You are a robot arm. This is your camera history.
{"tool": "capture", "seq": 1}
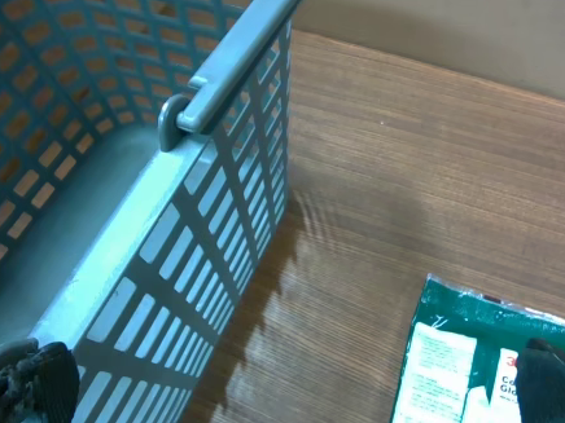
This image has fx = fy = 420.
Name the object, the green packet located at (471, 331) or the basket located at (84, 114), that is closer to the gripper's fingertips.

green packet

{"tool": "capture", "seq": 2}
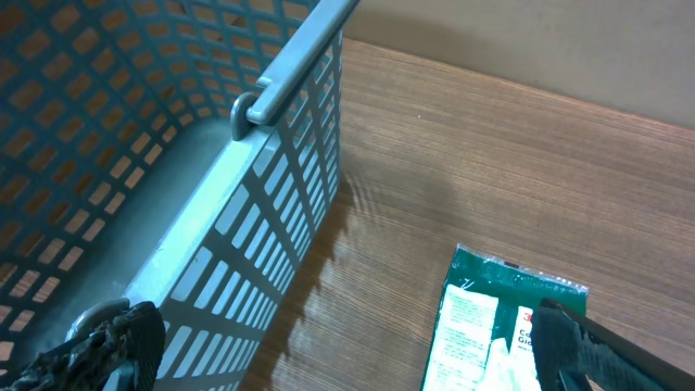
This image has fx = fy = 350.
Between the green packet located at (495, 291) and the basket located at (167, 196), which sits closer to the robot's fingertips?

green packet

